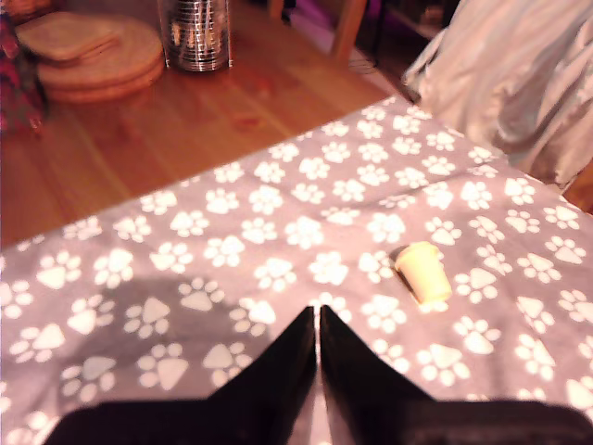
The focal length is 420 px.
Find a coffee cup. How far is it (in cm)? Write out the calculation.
Position in the image: (424, 270)
Edge pixels: (409, 244), (430, 304)
Span in pixels = √((430 - 409)² + (304 - 244)²) = 64 px
Physical span ≈ 4.9 cm
Distance = focal length × physical span / span in pixels = 420 × 4.9 / 64 = 32.2 cm
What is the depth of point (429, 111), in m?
0.68
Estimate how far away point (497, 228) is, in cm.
39.7
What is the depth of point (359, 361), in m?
0.09
